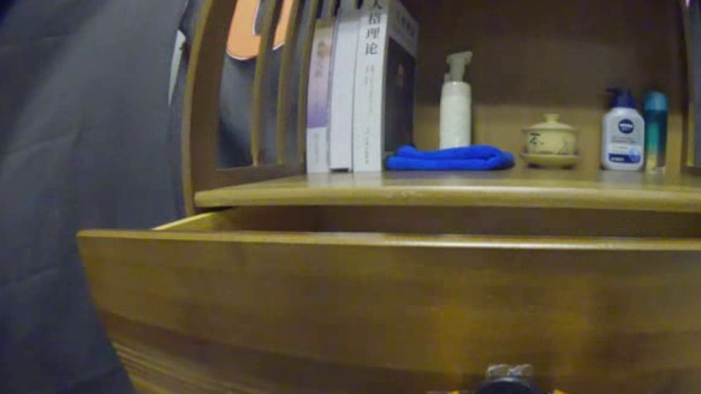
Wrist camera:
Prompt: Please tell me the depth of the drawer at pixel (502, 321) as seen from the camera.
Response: 13.6 cm.

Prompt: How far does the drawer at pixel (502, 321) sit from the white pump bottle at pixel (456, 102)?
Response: 46.7 cm.

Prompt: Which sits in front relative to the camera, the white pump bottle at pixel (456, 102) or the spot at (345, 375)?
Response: The spot at (345, 375).

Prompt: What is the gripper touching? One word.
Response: Drawer

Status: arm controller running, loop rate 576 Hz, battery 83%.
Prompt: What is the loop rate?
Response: The loop rate is 576 Hz.

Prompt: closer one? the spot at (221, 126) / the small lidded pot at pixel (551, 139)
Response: The small lidded pot at pixel (551, 139).

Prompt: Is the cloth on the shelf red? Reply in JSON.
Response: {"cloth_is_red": false, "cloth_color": "blue"}

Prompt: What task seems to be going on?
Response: Opening or closing a drawer

